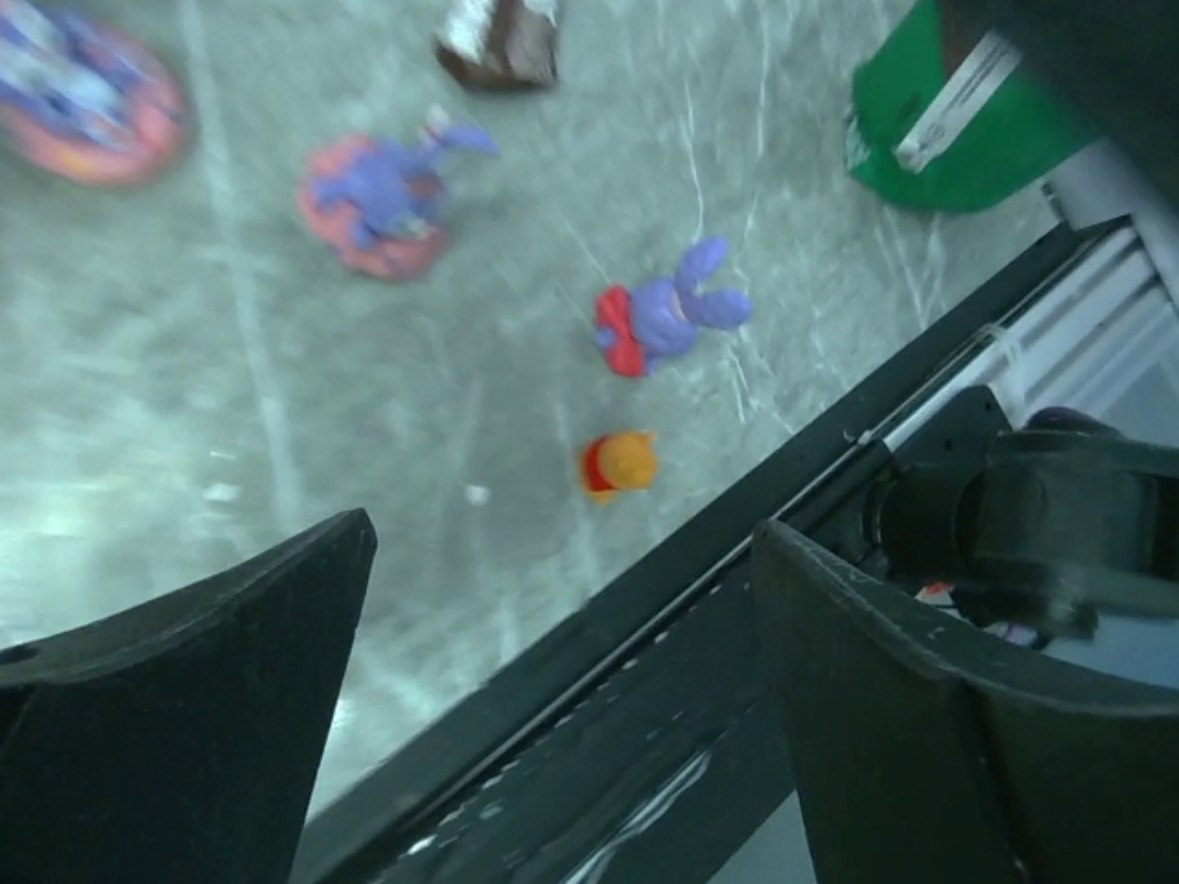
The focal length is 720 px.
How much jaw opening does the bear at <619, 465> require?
2.6 cm
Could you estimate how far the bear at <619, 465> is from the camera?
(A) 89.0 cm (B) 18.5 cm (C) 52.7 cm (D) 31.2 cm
(D)
